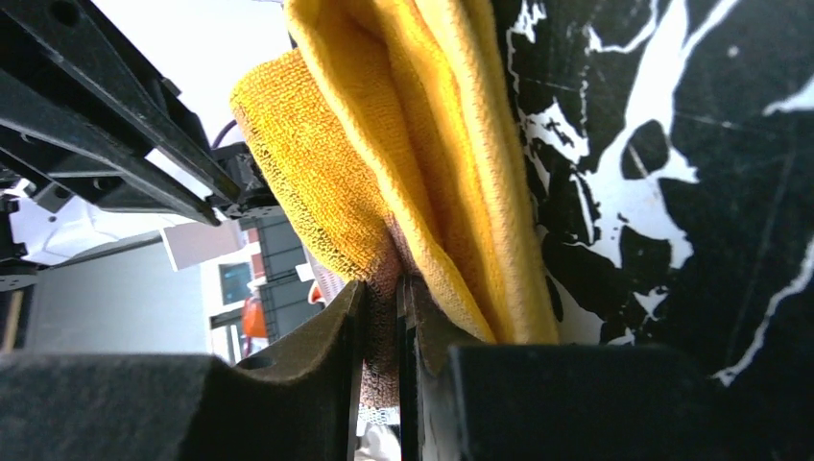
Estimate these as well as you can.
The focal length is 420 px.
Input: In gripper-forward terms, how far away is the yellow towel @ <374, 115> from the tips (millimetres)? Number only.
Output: 12
